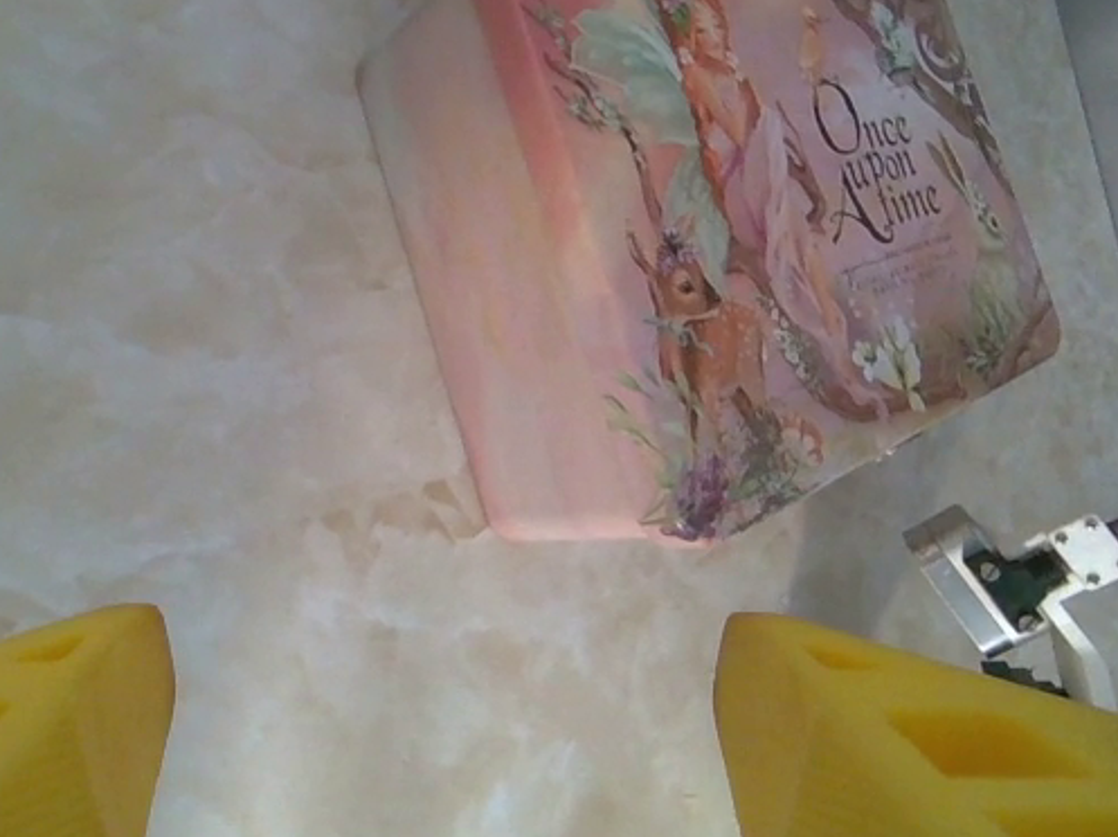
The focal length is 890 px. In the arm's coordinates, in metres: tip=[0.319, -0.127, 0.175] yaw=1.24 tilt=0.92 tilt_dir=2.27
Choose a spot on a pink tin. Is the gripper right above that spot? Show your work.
Pink tin: pixel (714, 235)
Where the gripper would land: (87, 621)
Offset right in the image: about 0.138 m
Offset up in the image: about 0.106 m
Image right, in the arm's axes = (cos(yaw), sin(yaw)) = (cos(1.24), sin(1.24)) = (0.325, 0.946)
Image up, in the arm's axes = (-sin(yaw), cos(yaw)) = (-0.946, 0.325)
Move = offset right * image right + offset up * image up = 0.138 * (0.325, 0.946) + 0.106 * (-0.946, 0.325) = (-0.055, 0.165) m
Target = tip + move = (0.319, -0.127) + (-0.055, 0.165) = (0.264, 0.038) m
Length of the move = sqrt((-0.055)^2 + 0.165^2) = 0.174 m
Lined up (within 0.02 m)? 0.174 >= 0.02, so no
